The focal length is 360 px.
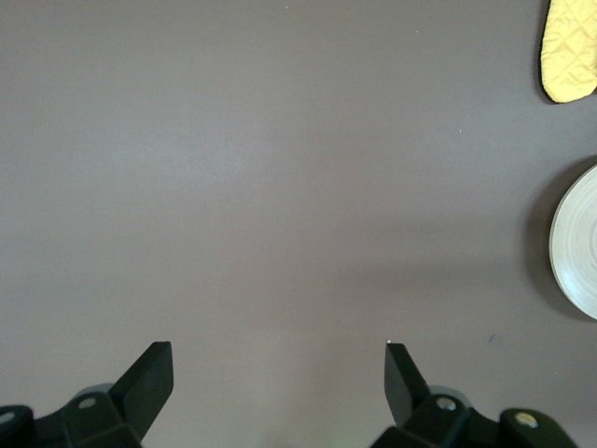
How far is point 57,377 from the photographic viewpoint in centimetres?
69.2

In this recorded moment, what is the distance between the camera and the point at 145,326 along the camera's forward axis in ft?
2.211

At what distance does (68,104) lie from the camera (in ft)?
2.047

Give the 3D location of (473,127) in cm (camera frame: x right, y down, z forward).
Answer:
(29.4, -17.2, 61.4)

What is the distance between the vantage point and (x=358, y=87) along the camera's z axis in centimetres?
61.0

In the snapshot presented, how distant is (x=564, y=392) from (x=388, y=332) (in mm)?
352

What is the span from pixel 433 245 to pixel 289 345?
31.9cm

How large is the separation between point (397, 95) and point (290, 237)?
0.999 feet

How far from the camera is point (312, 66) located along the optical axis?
1.991ft

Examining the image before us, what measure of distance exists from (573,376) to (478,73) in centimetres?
57.9

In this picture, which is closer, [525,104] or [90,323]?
[525,104]

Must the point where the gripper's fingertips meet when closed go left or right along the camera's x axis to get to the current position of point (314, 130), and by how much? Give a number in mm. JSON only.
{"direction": "right", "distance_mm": 33}

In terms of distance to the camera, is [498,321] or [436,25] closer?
[436,25]

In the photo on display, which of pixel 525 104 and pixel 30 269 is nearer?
pixel 525 104

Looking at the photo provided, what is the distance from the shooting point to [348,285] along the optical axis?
65.5 centimetres

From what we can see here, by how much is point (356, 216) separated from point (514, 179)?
28.1cm

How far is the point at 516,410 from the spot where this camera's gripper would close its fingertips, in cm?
9.6

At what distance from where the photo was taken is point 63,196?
64.5 centimetres

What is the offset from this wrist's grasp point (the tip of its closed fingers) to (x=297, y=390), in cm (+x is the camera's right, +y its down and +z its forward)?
(0.2, 24.6, 51.9)

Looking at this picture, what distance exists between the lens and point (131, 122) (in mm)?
626

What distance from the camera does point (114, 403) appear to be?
4.37 inches

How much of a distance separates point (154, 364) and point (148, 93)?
59.9 cm

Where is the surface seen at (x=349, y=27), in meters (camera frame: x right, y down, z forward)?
(0.080, -0.334, 0.598)

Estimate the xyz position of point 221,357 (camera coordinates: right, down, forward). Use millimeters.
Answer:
(-150, 244, 679)

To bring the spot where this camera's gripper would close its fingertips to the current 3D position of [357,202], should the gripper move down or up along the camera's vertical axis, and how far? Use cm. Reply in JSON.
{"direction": "up", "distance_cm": 10.8}
